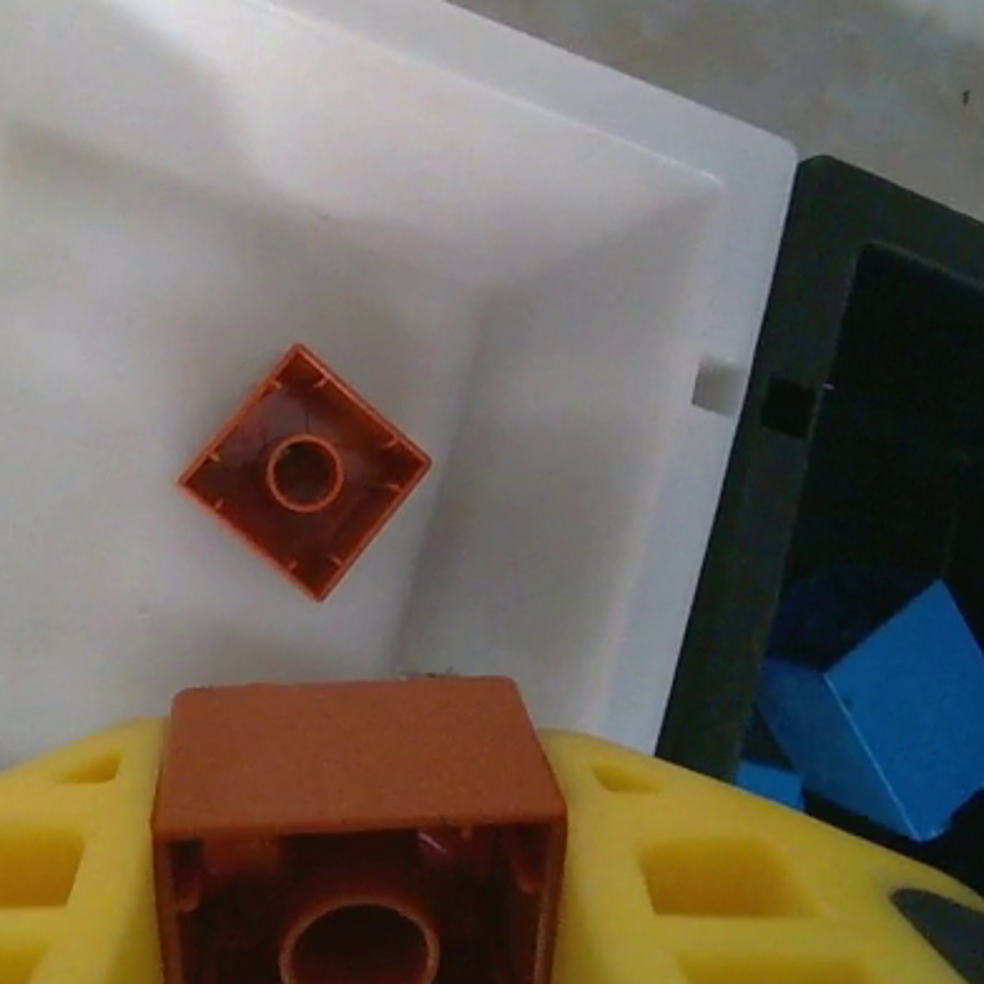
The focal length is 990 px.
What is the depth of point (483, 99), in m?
0.126
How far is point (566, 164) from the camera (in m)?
0.136
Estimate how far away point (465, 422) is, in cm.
19.2
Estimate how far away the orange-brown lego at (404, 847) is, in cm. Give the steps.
True size ≈ 2.9 cm
Edge pixels: (154, 847), (566, 847)
Size in pixels = 566 − 154 = 412 px
Depth = focal length × true size / size in pixels = 990 × 2.9 / 412 = 7.0 cm
